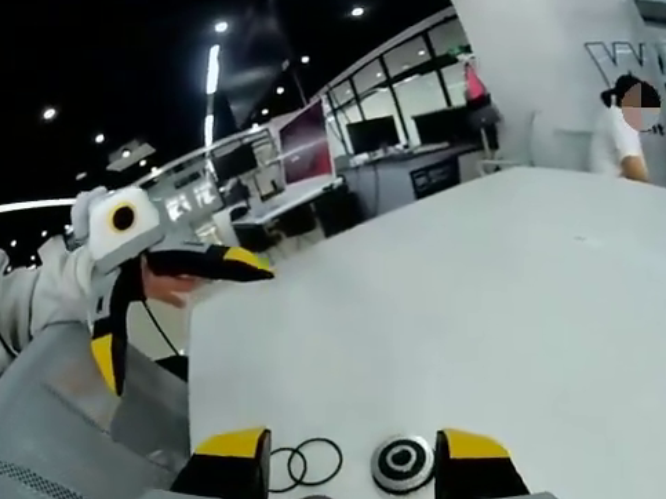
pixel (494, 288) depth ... 0.307 meters
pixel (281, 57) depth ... 0.511 meters
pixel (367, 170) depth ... 2.258 meters
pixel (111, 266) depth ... 0.209 meters
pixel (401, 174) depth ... 2.014 meters
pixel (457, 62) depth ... 2.449 meters
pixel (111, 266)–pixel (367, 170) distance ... 2.199 meters
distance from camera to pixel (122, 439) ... 0.215 meters
